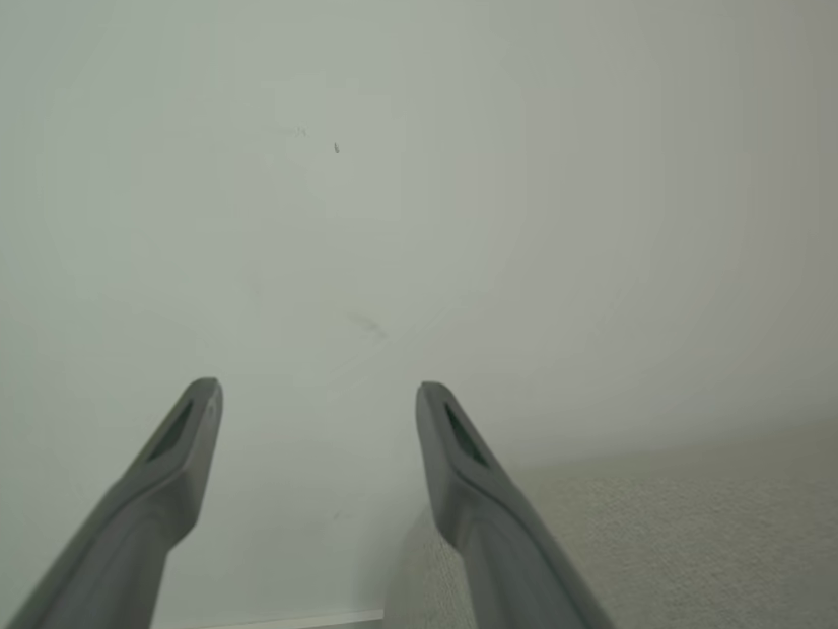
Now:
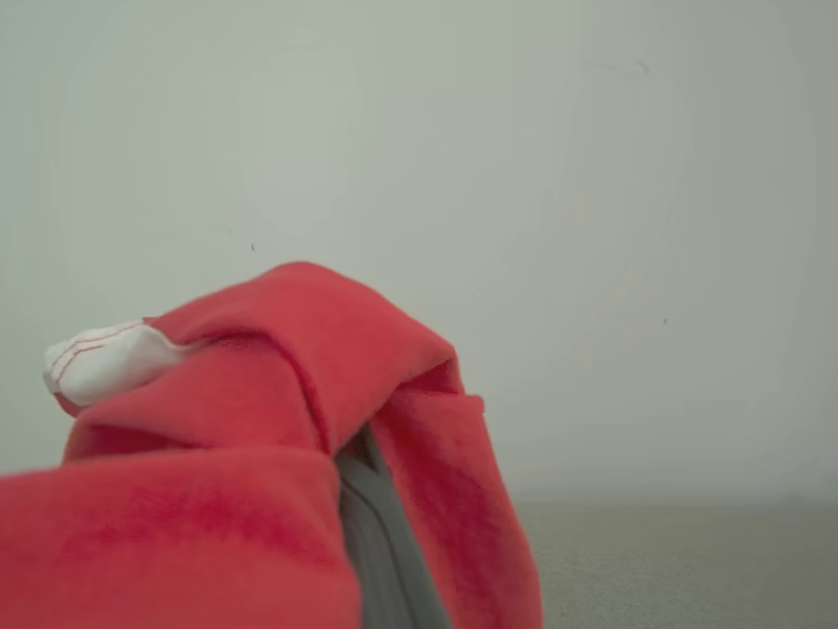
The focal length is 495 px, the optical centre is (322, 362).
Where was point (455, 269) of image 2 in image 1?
[608, 105]
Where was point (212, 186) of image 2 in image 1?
[260, 35]
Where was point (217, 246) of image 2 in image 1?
[278, 123]
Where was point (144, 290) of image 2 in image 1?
[189, 204]
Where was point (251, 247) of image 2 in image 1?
[324, 116]
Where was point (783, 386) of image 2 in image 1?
out of view
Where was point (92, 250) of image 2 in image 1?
[112, 158]
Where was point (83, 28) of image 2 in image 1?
out of view
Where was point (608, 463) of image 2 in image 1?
[816, 351]
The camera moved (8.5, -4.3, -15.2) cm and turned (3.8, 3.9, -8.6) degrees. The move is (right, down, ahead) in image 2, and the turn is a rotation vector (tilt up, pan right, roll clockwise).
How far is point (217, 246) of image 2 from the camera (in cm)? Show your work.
Same point in image 1: (278, 123)
Lens distortion: small
Without the rotation = (278, 123) rotated by (-3.8, -3.9, 8.6) degrees = (279, 155)
Shift in y = 155 - 246 = -91 px
Pixels from centre = 155 - 362 = -207 px
Depth = (focal length * move down - pixels from centre * move ahead) / shift = (495 * (-4.3) - (-207) * (-15.2)) / (-91) = (-2128.5 - 3146.4) / (-91) = -5274.9 / (-91) = 58.0 cm
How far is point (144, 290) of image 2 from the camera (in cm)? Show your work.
Same point in image 1: (189, 204)
Lens distortion: small
Without the rotation = (189, 204) rotated by (-3.8, -3.9, 8.6) degrees = (178, 216)
Shift in y = 216 - 290 = -74 px
Pixels from centre = 216 - 362 = -146 px
Depth = (focal length * move down - pixels from centre * move ahead) / shift = (495 * (-4.3) - (-146) * (-15.2)) / (-74) = (-2128.5 - 2219.2) / (-74) = -4347.7 / (-74) = 58.8 cm
